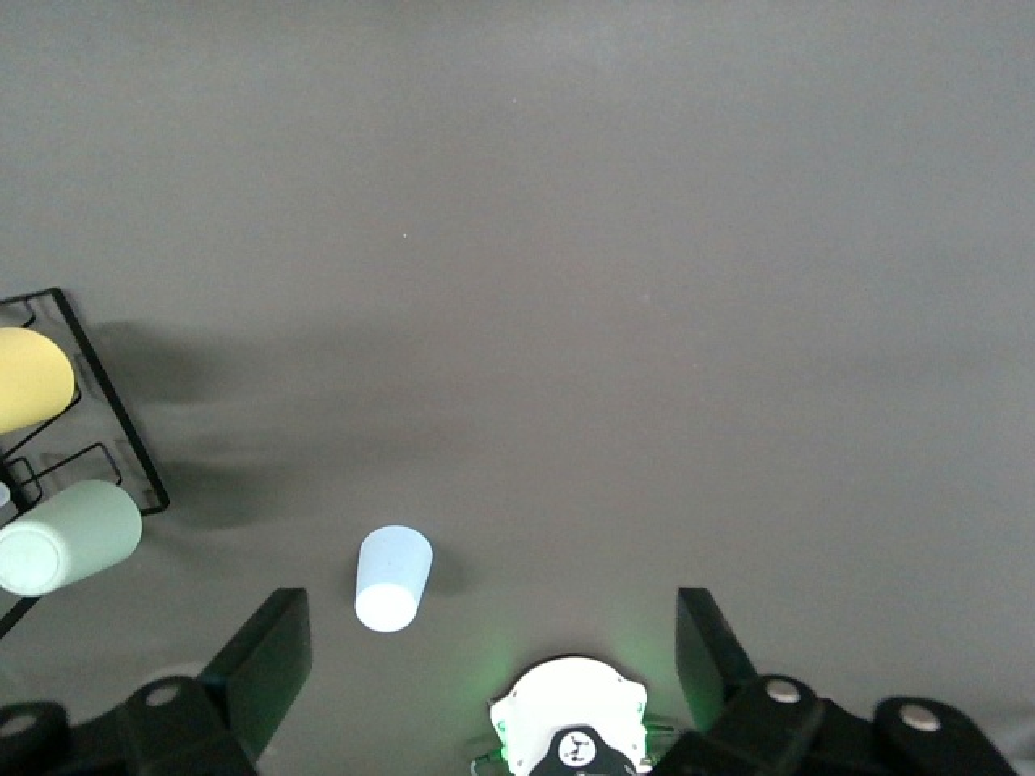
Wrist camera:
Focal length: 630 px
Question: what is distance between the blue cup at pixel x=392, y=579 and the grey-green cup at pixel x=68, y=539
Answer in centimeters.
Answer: Estimated: 25.4 cm.

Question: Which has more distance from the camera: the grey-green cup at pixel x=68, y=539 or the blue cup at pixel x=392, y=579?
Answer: Probably the blue cup.

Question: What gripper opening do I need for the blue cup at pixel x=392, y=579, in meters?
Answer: I'd estimate 0.067 m.

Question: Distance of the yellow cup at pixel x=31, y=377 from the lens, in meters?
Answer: Around 0.454 m.

